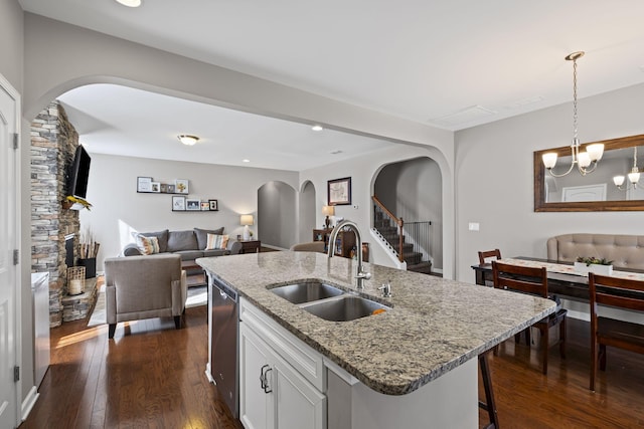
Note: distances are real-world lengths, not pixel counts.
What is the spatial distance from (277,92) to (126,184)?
17.9 feet

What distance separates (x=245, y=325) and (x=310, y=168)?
7.08 metres

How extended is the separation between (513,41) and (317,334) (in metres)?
2.64

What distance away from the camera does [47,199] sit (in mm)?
3471

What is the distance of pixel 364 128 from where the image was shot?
12.0 feet

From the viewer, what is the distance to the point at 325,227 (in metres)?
7.49

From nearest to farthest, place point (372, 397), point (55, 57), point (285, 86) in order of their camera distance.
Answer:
point (372, 397) < point (55, 57) < point (285, 86)

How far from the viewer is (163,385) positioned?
228 centimetres

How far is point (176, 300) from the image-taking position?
11.1 feet

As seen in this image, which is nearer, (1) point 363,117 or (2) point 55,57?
(2) point 55,57

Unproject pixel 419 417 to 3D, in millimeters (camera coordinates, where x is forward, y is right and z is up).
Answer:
(1033, 336, -703)

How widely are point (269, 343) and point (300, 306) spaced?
22cm

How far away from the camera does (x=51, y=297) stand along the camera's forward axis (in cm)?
351

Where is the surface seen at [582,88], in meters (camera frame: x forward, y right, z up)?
(3.20, 2.79, 1.35)

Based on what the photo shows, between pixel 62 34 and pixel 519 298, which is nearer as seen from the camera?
pixel 519 298

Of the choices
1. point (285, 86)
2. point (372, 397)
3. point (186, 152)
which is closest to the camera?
point (372, 397)

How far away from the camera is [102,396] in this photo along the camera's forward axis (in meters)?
2.15

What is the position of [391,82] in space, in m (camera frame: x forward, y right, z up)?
(3.01, 0.70, 1.33)

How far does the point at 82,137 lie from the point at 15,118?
157 inches

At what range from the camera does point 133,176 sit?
6781 millimetres

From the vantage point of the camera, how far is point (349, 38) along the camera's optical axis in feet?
7.43

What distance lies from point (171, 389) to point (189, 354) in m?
0.59

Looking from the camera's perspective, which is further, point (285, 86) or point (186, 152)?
point (186, 152)
